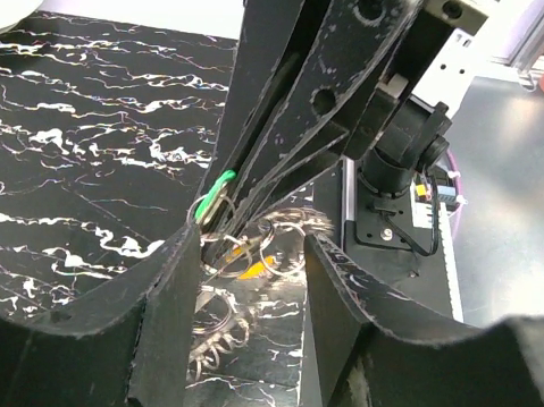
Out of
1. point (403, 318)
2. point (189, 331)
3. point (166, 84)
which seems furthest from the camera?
point (166, 84)

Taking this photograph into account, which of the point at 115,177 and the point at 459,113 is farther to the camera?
the point at 459,113

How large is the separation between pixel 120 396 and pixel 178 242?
61mm

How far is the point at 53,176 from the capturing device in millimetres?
529

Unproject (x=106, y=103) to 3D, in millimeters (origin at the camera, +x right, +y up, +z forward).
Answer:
(-231, 139, 604)

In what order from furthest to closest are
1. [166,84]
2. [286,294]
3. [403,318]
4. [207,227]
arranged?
[166,84] > [286,294] > [207,227] > [403,318]

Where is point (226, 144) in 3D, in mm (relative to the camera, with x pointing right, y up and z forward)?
(-17, 21, 160)

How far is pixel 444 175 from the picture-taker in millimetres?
588

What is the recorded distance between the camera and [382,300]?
8.8cm

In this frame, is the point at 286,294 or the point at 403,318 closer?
the point at 403,318

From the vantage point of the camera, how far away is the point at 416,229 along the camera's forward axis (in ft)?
1.769

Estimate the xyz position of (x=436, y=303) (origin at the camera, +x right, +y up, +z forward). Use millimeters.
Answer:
(180, -109, 492)

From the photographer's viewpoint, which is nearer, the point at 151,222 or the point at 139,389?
the point at 139,389

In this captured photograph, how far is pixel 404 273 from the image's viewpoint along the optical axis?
1.664 ft

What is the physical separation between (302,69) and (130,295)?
9.0cm

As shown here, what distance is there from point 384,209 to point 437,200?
0.074m

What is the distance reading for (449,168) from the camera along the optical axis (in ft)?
1.991

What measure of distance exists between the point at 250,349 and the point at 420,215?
0.868 feet

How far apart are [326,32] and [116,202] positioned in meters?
0.440

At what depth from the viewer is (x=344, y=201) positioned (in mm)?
556

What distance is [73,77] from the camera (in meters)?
0.625

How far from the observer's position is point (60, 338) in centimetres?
4.7

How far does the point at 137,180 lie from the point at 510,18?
0.432 m
